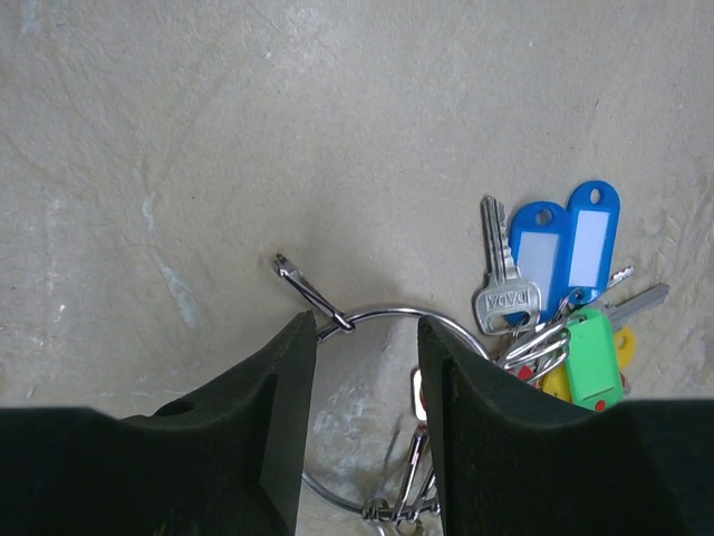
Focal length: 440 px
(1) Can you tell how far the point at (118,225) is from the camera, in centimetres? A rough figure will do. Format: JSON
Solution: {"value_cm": 13}
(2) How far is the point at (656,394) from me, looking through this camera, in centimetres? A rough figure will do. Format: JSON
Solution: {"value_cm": 20}
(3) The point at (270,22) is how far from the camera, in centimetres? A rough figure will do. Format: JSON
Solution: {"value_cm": 13}
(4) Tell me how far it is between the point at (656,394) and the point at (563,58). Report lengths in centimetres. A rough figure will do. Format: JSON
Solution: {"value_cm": 16}
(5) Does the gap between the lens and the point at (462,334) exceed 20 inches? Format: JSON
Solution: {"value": false}
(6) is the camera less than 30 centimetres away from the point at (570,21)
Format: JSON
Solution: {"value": true}
